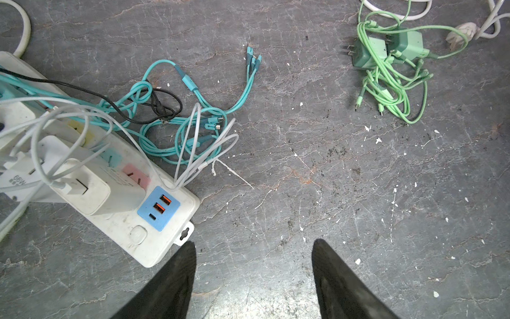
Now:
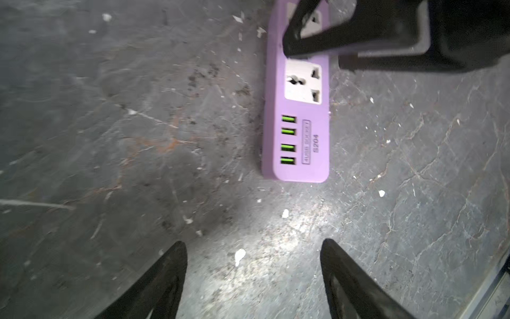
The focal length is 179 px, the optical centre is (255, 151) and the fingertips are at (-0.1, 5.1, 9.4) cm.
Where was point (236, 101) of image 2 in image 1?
[350, 174]
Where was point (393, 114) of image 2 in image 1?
[464, 239]
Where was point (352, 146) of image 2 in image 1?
[421, 244]
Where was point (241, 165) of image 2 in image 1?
[341, 214]
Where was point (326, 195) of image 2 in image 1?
[390, 267]
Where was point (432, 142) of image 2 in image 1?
[496, 282]
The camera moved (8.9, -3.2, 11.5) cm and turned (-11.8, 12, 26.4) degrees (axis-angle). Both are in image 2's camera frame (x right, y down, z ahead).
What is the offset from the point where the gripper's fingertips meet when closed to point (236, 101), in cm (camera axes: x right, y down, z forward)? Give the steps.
Match in image 1: (350, 174)
Lens distortion: small
With the camera's turn undone = (350, 174) rotated by (11.8, -12, -26.4) degrees = (301, 104)
Parallax in x = 301 − 236 = 65 px
Pixels from centre = 301 − 255 = 46 px
Depth = (focal length × move right − pixels from centre × move ahead) / parallax = (179 × 8.9 − 46 × 11.5) / 65 = (1593.1 − 529) / 65 = 1064.1 / 65 = 16.4 cm
Right of the camera ≈ -1.7 cm
Down from the camera ≈ -4.2 cm
From the fingertips = (right, down, depth) − fingertips = (-1.7, -4.2, 16.4) − (-0.1, 5.1, 9.4) = (-1.6, -9.3, 7.0) cm
Would closing now pinch that exact spot? no
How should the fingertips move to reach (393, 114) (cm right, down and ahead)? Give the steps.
Match in image 1: (464, 239)
Lens distortion: small
With the camera's turn undone = (464, 239) rotated by (11.8, -12, -26.4) degrees = (395, 115)
Parallax in x = 395 − 393 = 2 px, too small to triangulate
Estimated depth ≈ 20.9 cm
Right of the camera ≈ 16.3 cm
Down from the camera ≈ -4.0 cm
From the fingertips = (right, down, depth) − fingertips = (16.3, -4.0, 20.9) − (-0.1, 5.1, 9.4) = (16.4, -9.1, 11.5) cm
Would closing now pinch that exact spot? no
